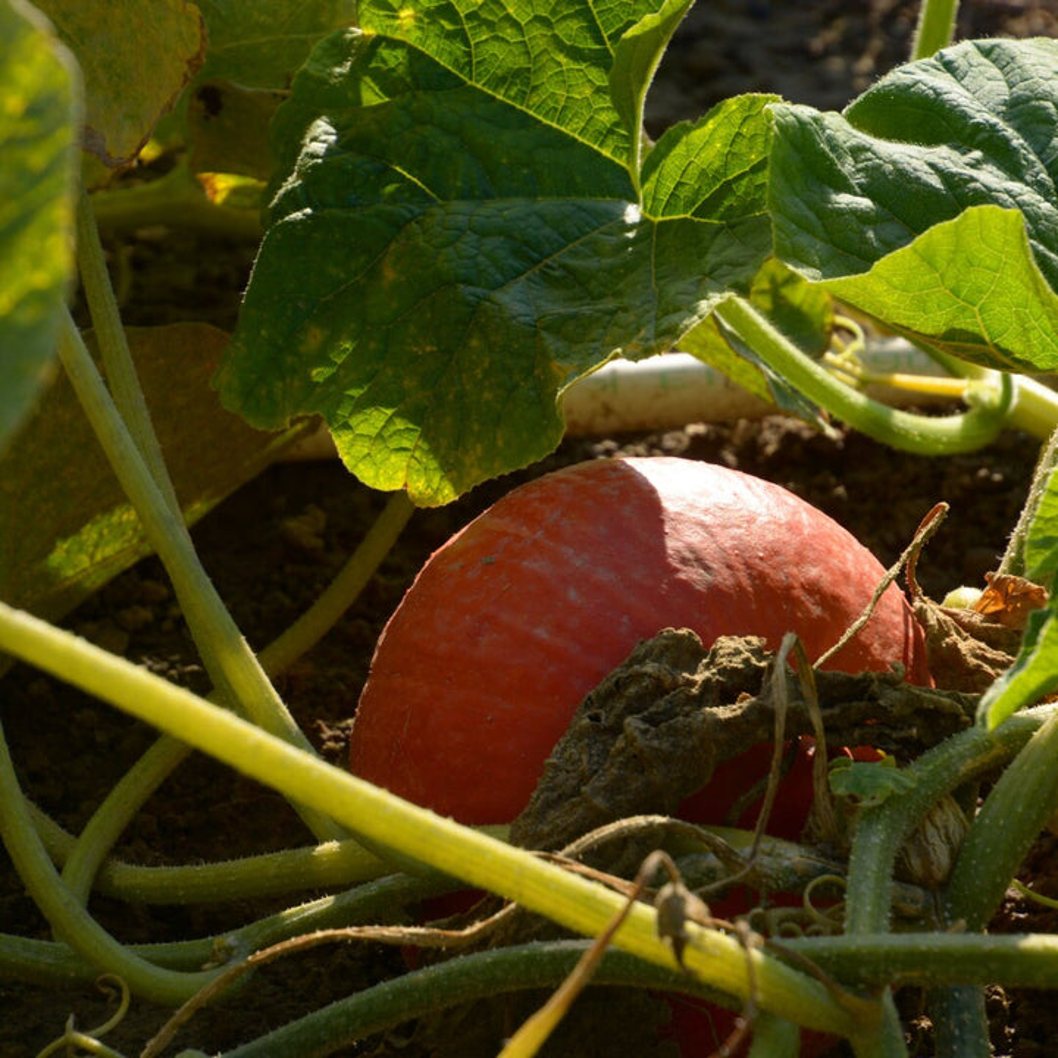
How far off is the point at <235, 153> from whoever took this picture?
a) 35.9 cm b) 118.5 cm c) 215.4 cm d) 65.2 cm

b

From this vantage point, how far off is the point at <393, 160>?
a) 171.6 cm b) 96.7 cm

b

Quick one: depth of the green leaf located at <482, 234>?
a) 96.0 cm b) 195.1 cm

a

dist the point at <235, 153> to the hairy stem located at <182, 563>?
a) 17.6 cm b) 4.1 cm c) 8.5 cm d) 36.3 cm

d

